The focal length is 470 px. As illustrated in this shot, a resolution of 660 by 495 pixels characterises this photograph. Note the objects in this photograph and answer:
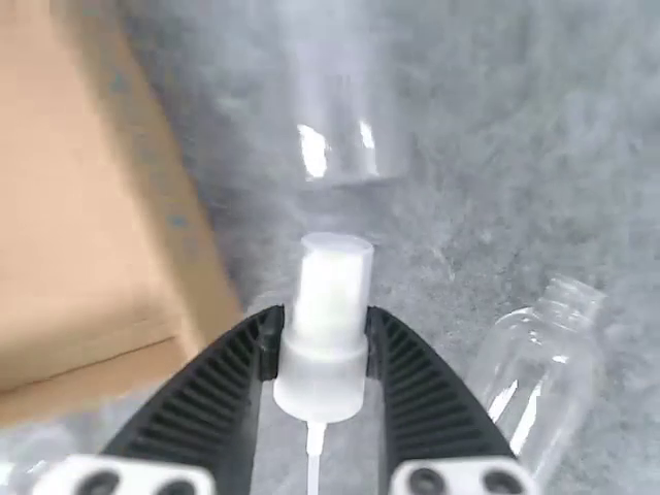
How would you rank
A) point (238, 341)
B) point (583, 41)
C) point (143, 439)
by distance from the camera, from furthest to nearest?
point (583, 41) → point (238, 341) → point (143, 439)

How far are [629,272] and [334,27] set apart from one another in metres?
0.149

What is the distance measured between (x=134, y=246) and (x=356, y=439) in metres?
0.128

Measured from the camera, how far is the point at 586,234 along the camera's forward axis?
0.184 metres

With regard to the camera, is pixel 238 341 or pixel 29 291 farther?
pixel 29 291

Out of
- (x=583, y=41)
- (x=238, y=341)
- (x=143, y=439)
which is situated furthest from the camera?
(x=583, y=41)

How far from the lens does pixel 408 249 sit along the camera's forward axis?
0.628 feet

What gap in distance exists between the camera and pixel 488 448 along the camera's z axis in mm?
83

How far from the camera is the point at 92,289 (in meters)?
0.203

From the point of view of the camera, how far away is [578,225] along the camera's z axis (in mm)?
184

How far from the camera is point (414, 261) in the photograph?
0.192 meters

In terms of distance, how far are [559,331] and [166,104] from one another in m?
0.184

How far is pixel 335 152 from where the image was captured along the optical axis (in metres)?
0.186

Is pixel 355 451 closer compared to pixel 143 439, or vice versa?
pixel 143 439

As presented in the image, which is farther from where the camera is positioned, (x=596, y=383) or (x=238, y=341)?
(x=596, y=383)

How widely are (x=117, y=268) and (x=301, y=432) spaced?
10.8 centimetres

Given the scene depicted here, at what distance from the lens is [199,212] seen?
0.602 ft

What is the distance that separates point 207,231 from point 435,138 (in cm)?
9.7

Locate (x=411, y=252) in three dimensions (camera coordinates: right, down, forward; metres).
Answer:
(0.035, 0.004, 0.191)

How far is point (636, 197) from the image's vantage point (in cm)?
18.0

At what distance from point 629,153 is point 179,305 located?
0.562ft

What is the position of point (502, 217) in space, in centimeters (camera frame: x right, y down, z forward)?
(7.0, -1.0, 18.6)

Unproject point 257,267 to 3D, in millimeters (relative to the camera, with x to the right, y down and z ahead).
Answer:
(-29, 10, 198)
